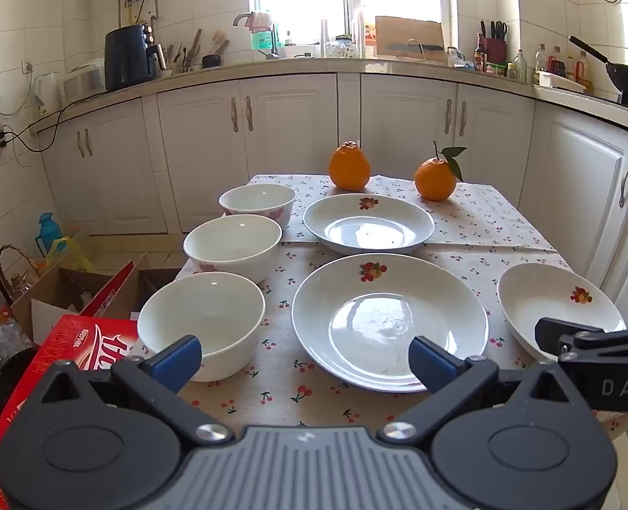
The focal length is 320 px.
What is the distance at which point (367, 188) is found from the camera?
62.2 centimetres

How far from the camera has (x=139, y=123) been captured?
3.837 ft

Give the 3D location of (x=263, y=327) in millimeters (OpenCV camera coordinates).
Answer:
(-49, 71, 303)

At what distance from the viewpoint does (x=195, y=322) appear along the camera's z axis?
11.04 inches

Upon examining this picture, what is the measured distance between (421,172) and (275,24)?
50.16 inches

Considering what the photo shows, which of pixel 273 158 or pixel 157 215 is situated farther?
pixel 157 215

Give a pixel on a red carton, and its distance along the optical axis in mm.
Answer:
[60, 341], 443 mm

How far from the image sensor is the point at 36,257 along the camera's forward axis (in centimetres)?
122.6

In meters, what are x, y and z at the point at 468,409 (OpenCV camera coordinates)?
(0.041, 0.040, 0.070)

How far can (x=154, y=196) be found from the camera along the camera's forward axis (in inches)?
53.65

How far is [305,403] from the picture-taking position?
0.229m

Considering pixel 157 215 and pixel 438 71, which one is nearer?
pixel 438 71

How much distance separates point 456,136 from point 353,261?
1.056 m

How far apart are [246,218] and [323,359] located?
0.217 m

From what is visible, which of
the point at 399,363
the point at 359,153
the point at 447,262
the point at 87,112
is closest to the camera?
the point at 399,363

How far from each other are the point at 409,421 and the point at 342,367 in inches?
7.85

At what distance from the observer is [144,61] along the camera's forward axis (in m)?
1.080

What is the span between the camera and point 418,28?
4.143ft
